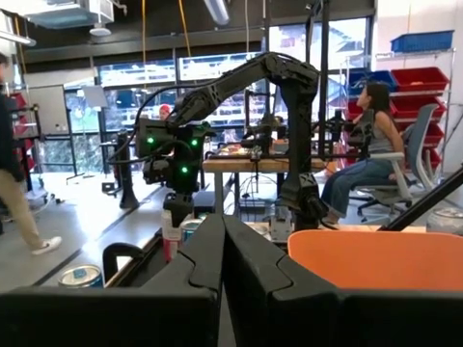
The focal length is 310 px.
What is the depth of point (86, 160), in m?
5.220
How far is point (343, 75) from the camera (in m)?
4.754
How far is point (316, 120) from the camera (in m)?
2.148
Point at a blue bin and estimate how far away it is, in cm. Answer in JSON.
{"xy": [424, 41], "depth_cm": 417.5}
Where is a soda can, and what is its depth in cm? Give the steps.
Pixel: (81, 276)
Edges: (61, 276), (102, 276)
Apparent size = 102 - 61 = 41 px
Physical size ~ 5.1 cm
Distance from the camera = focal length * physical size / apparent size = 310 * 5.1 / 41 = 38.6 cm
